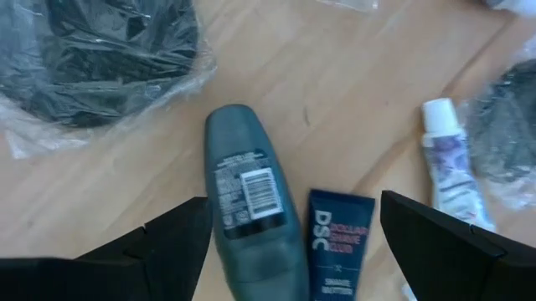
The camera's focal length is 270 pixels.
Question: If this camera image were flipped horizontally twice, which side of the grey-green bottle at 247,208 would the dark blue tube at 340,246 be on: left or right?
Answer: right

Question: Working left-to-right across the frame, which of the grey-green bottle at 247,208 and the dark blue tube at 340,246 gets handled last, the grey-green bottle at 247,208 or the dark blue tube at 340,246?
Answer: the dark blue tube

